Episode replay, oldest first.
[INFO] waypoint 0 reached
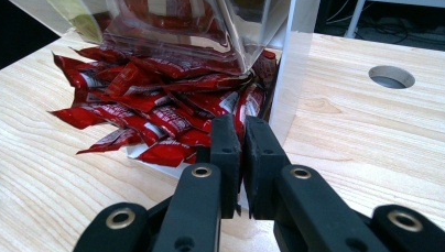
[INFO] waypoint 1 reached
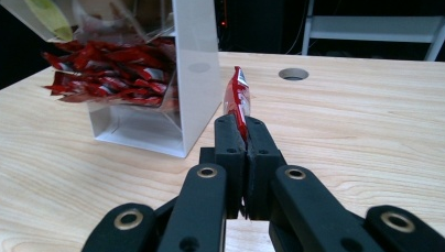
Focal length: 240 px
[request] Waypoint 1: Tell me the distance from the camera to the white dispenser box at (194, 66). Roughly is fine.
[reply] 258 mm
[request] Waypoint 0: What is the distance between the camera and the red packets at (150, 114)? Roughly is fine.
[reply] 131 mm
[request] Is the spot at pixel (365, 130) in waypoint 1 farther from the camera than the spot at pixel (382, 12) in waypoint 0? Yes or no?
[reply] no
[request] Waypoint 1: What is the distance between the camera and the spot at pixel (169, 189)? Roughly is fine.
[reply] 237 mm
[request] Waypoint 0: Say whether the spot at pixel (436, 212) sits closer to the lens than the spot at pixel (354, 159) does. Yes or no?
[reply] yes
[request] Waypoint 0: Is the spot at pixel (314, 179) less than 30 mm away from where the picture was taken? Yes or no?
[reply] no
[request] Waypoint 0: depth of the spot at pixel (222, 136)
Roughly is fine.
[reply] 89 mm
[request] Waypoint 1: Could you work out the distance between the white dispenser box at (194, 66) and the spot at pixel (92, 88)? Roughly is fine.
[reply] 103 mm
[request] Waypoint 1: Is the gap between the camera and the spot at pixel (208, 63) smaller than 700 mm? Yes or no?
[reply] yes
